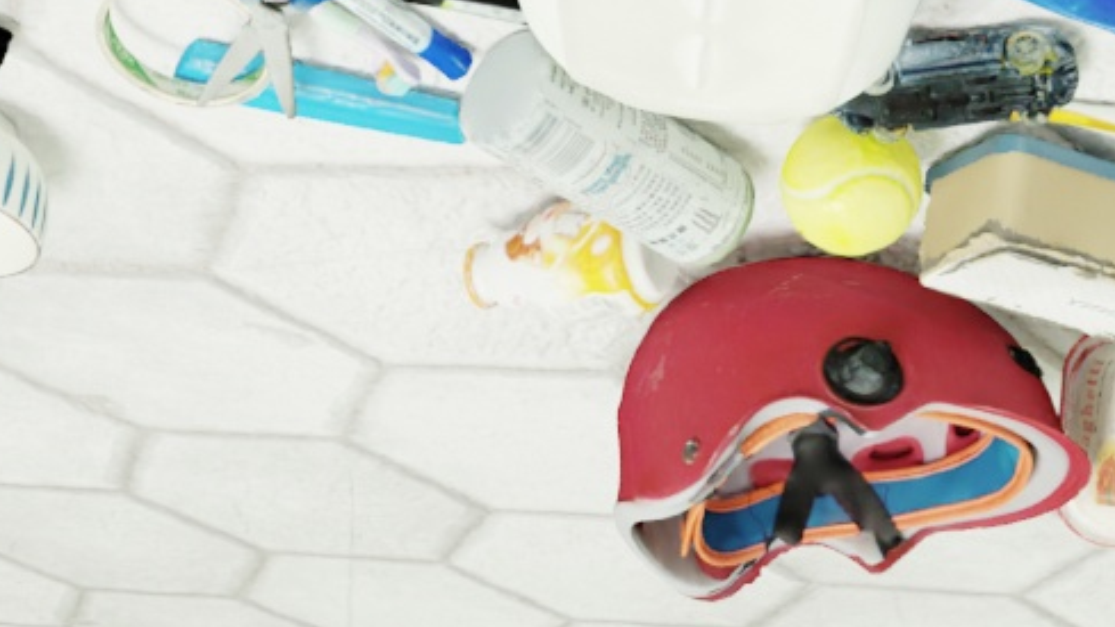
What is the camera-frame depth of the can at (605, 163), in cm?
97.3
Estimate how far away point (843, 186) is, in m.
0.928
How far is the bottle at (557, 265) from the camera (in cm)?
107.3
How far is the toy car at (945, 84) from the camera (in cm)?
90.4
